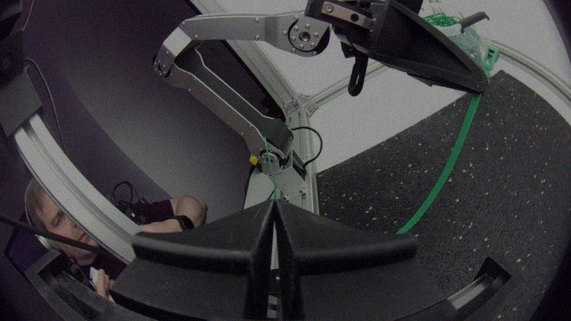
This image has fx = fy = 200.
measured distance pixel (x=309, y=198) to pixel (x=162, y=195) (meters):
1.153
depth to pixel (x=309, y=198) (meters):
0.385
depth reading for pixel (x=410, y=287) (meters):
0.029
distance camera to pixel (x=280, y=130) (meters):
0.381
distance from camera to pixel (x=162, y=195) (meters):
1.169
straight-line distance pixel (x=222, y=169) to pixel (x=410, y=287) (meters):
1.746
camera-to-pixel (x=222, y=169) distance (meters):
1.697
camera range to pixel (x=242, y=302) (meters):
0.033
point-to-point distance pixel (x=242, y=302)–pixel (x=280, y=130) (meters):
0.355
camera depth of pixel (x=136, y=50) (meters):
1.322
